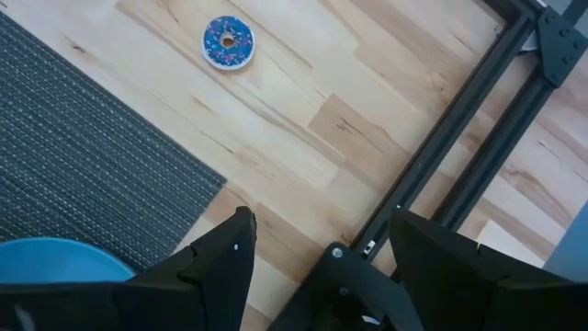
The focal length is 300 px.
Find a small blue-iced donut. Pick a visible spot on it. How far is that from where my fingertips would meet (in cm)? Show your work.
Where the fingertips would meet: at (324, 218), depth ≈ 10.9 cm
Small blue-iced donut: at (230, 39), depth ≈ 27.7 cm
Ahead = object depth - fingertip depth = 27.7 - 10.9 = 16.8 cm
Right of the fingertips ≈ -7.2 cm
Down from the fingertips ≈ -13.8 cm
Distance = √(ahead² + right² + down²) = √(16.8² + (-7.2)² + (-13.8)²) = 22.9 cm
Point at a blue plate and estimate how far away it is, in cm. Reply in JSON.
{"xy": [39, 260], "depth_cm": 26.0}
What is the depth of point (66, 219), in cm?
27.2
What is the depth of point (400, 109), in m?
0.308
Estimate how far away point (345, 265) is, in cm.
27.4
